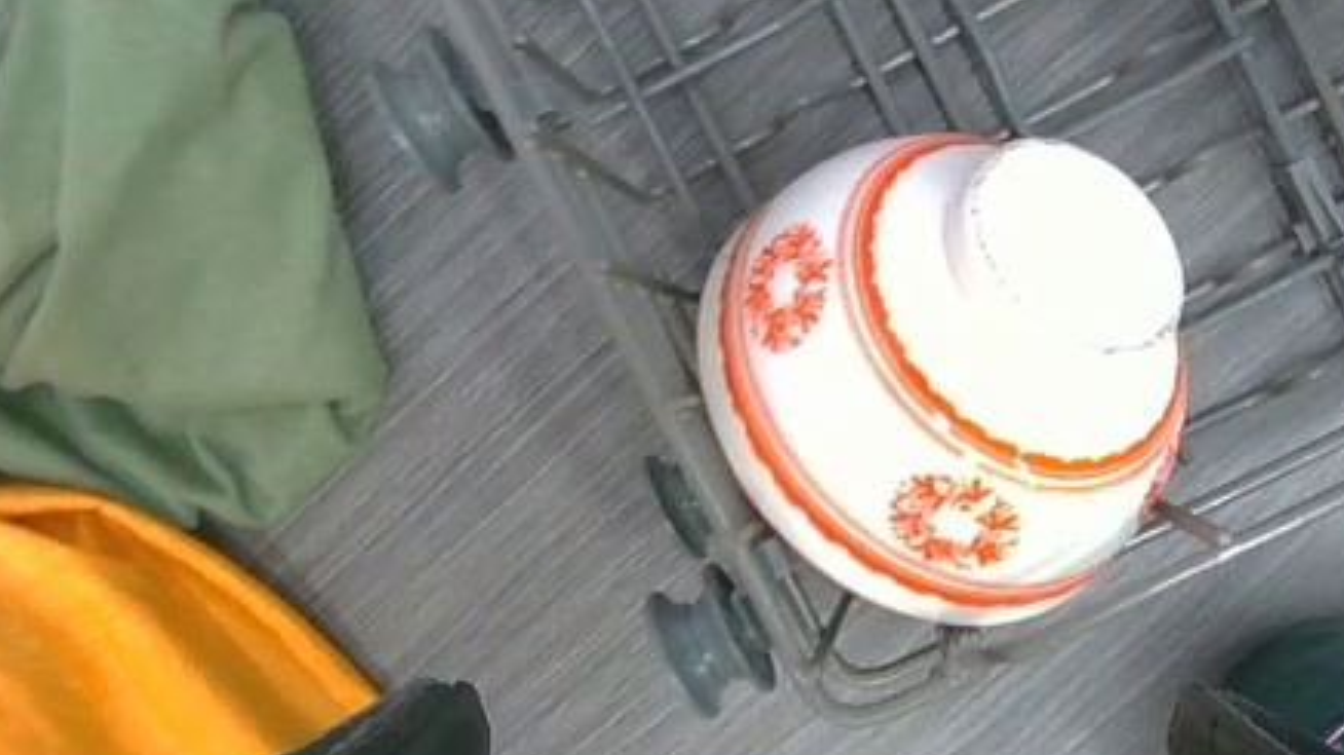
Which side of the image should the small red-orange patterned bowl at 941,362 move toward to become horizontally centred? left
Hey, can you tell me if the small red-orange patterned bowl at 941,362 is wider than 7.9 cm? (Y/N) Y
